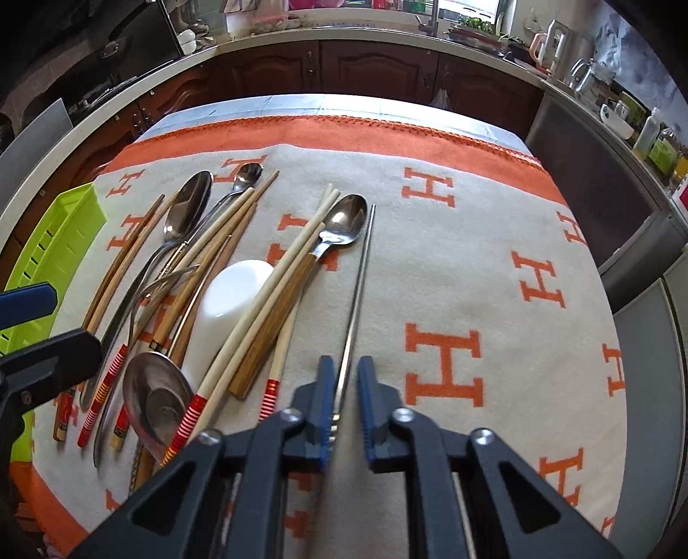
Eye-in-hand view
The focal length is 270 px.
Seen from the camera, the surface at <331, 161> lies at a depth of 21 centimeters.
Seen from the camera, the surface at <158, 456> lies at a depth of 9 centimeters.
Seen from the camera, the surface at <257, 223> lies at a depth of 18 centimeters.
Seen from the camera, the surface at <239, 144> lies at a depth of 24 centimeters.
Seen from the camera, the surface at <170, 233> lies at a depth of 16 centimeters.
